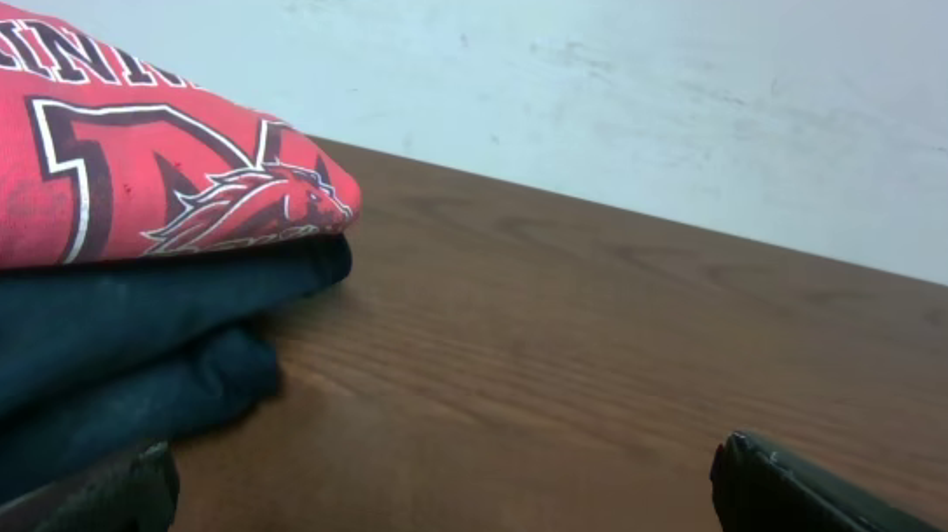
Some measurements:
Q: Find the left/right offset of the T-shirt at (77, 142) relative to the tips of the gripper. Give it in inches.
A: left by 4.7 in
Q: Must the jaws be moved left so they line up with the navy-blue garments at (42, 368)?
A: yep
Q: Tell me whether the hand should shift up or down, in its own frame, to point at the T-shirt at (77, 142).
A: up
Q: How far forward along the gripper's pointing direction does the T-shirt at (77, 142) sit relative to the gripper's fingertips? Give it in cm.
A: 10.8 cm
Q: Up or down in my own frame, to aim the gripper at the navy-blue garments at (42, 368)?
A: down
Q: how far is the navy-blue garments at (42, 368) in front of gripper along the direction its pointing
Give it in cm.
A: 8.0 cm
